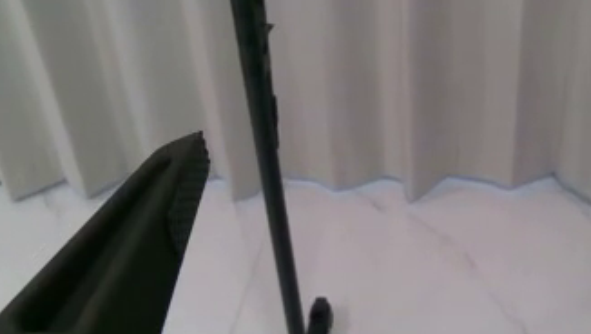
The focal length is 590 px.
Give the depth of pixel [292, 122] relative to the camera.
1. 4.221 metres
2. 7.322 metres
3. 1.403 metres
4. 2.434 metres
3
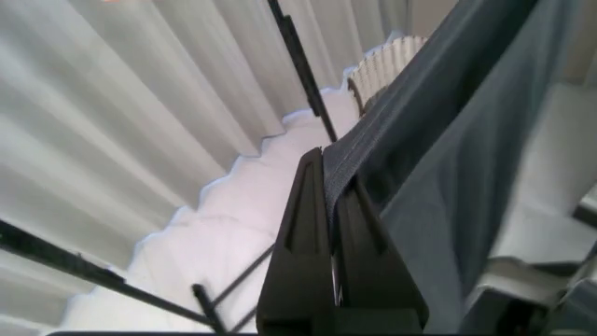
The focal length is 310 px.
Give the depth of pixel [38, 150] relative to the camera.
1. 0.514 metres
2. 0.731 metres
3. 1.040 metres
3
